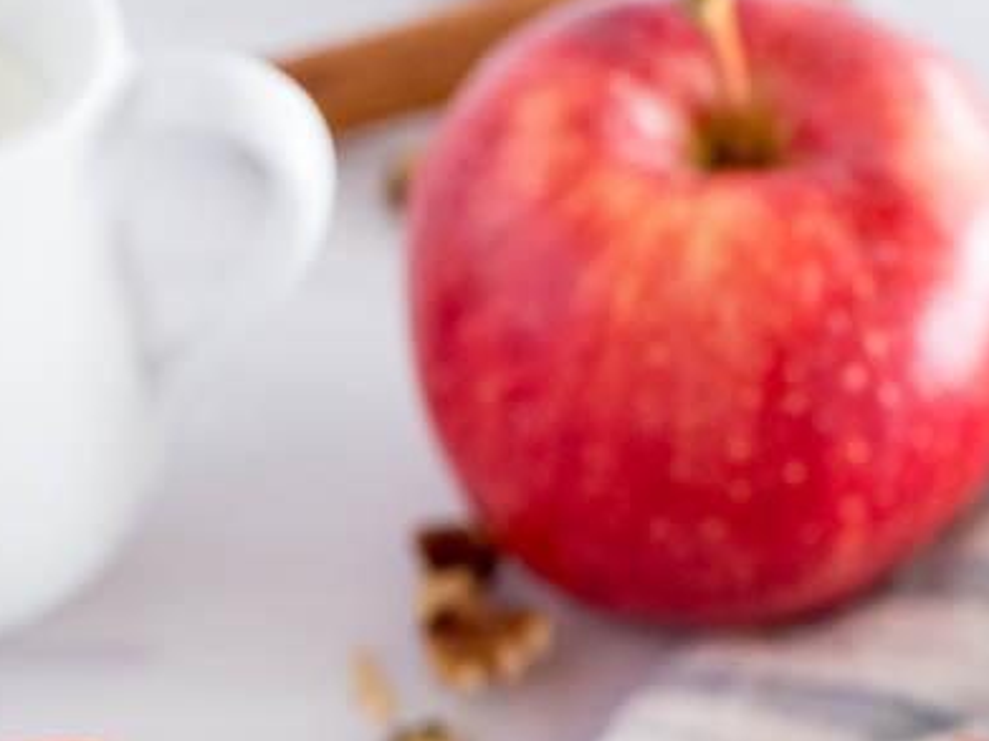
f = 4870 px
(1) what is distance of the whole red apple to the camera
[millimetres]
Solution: 567 mm.
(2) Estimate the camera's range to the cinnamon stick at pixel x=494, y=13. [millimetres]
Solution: 667 mm.
